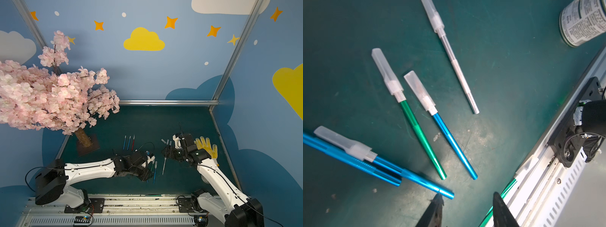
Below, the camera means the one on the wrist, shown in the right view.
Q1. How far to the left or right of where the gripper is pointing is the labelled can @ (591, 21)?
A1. 198 millimeters to the right, approximately.

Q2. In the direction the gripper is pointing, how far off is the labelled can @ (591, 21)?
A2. 187 millimeters.

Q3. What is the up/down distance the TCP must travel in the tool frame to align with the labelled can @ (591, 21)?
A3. Roughly 129 millimeters up.

